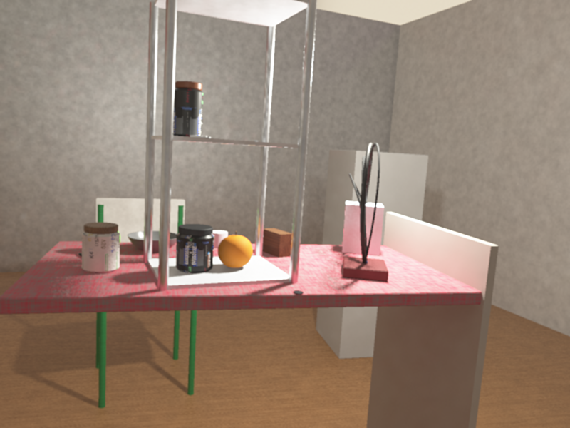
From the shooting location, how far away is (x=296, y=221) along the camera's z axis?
1037mm

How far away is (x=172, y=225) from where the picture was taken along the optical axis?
7.922ft

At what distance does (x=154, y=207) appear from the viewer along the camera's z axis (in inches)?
93.11

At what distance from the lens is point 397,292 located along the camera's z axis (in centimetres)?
103.8

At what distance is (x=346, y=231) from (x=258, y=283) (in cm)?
45.1

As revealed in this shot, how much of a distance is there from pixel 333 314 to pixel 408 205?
75.8cm

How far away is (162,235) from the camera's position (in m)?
0.93

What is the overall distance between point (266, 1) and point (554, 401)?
2.35 metres

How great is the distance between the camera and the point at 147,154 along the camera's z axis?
1.11m

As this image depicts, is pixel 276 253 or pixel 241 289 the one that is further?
pixel 276 253

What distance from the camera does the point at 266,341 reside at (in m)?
2.83

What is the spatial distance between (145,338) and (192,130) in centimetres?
203.7

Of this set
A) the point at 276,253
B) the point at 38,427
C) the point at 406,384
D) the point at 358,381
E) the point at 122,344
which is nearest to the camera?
the point at 276,253

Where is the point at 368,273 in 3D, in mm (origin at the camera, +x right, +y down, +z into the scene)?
(195, 140, 1119)

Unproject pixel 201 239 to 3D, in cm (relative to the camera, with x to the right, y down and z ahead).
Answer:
(-18.3, 5.5, 104.1)

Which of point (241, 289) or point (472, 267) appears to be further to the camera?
point (472, 267)

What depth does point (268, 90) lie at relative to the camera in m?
1.21

